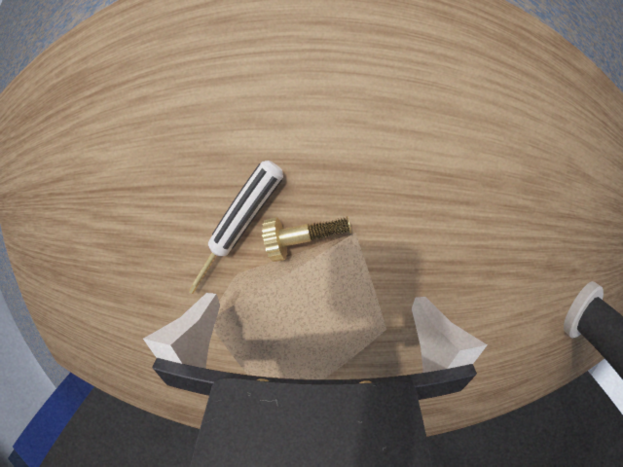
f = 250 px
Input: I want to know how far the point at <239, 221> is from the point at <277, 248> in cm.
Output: 3.2 centimetres
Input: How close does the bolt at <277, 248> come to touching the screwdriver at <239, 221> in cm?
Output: 0.7 centimetres
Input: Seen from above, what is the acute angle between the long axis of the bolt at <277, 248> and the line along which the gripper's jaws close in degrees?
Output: 13 degrees
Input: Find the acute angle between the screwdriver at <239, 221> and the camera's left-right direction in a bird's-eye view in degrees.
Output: 52 degrees
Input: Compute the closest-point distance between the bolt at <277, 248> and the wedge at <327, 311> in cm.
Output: 0.4 centimetres
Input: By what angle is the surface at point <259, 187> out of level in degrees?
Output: 7 degrees
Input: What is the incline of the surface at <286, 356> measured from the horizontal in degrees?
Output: 32 degrees
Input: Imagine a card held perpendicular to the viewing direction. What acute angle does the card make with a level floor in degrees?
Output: 18 degrees
